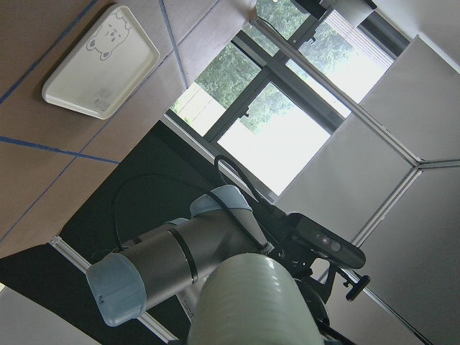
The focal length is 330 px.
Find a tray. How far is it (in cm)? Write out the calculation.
Position in the image: (109, 62)
Opposite edges: (70, 108), (140, 26)
Size in pixels = √((140 - 70)² + (108 - 26)²) = 108 px
Actual size ≈ 22.3 cm
Distance from the camera = focal length · actual size / size in pixels = 330 · 22.3 / 108 = 68.1 cm
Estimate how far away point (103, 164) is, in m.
1.156
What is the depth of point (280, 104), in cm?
280.1
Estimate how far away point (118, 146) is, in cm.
115.2
